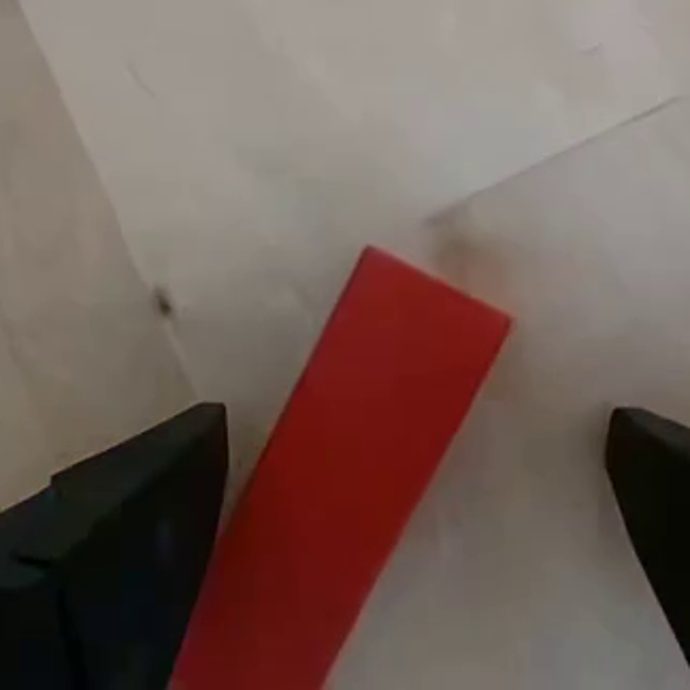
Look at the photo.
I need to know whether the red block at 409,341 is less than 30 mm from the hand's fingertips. yes
